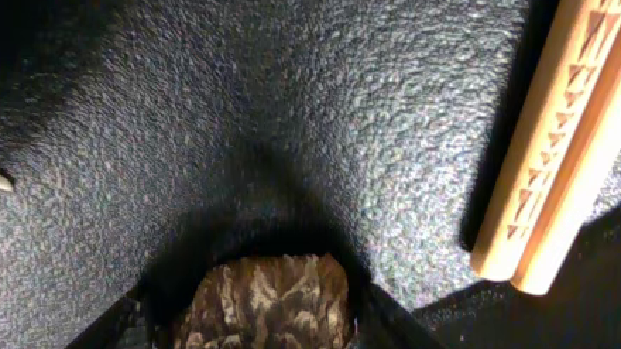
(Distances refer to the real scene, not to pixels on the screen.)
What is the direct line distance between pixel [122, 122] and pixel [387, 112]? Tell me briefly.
Going straight from pixel [122, 122] to pixel [387, 112] covers 1.7 in.
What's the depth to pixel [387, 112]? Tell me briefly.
The range from the camera to pixel [387, 112] is 3.1 in.
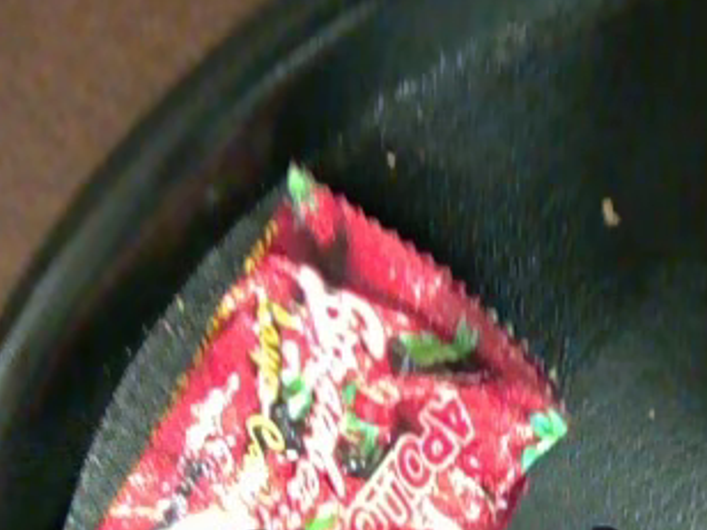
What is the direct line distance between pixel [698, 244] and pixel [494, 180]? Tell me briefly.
Going straight from pixel [698, 244] to pixel [494, 180] covers 1.3 in.
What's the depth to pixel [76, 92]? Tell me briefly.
The range from the camera to pixel [76, 92] is 5.3 in.
